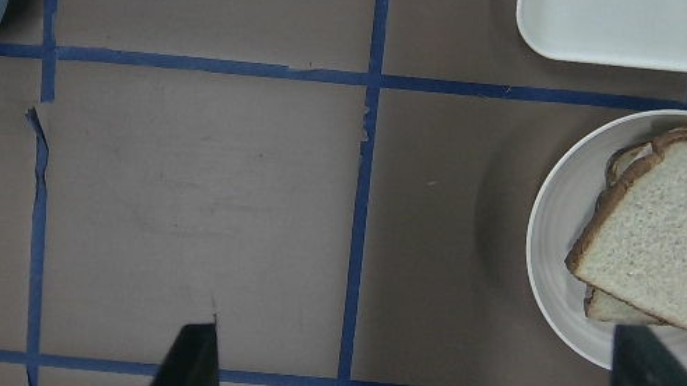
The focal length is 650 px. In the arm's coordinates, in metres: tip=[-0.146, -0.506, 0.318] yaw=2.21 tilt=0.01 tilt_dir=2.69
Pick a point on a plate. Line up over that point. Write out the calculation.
Plate: pixel (574, 182)
Where the gripper would land: (372, 140)
Offset right in the picture ≈ 0.151 m
Offset up in the picture ≈ -0.032 m
Picture right, in the arm's axes = (cos(yaw), sin(yaw)) = (cos(2.21), sin(2.21)) = (-0.597, 0.803)
Picture up, in the arm's axes = (-sin(yaw), cos(yaw)) = (-0.803, -0.597)
Move = offset right × picture right + offset up × picture up = 0.151 × (-0.597, 0.803) + (-0.032) × (-0.803, -0.597) = (-0.064, 0.140) m
Target = tip + move = (-0.146, -0.506) + (-0.064, 0.140) = (-0.210, -0.366) m
Distance to move = √((-0.064)² + 0.140²) = 0.154 m
Lined up before moving (within 0.02 m)? 0.154 ≥ 0.02, so no
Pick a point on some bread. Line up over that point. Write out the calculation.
Bread: pixel (677, 227)
Where the gripper would land: (372, 140)
Offset right in the picture ≈ 0.214 m
Offset up in the picture ≈ -0.058 m
Picture right, in the arm's axes = (cos(yaw), sin(yaw)) = (cos(2.21), sin(2.21)) = (-0.597, 0.803)
Picture up, in the arm's axes = (-sin(yaw), cos(yaw)) = (-0.803, -0.597)
Move = offset right × picture right + offset up × picture up = 0.214 × (-0.597, 0.803) + (-0.058) × (-0.803, -0.597) = (-0.081, 0.206) m
Target = tip + move = (-0.146, -0.506) + (-0.081, 0.206) = (-0.227, -0.300) m
Distance to move = √((-0.081)² + 0.206²) = 0.221 m
Lined up before moving (within 0.02 m)? 0.221 ≥ 0.02, so no
